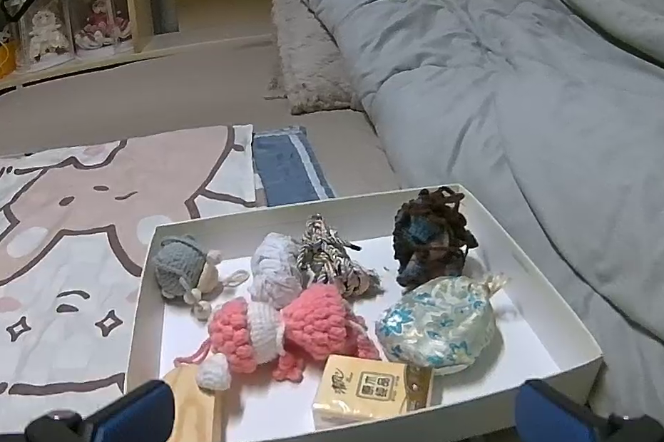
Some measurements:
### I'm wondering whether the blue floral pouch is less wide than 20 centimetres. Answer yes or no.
Yes.

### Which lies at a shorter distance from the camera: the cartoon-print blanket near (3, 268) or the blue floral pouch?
The blue floral pouch.

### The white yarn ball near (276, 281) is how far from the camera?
43.2 centimetres.

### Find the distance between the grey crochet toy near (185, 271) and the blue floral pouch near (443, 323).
22.2 centimetres.

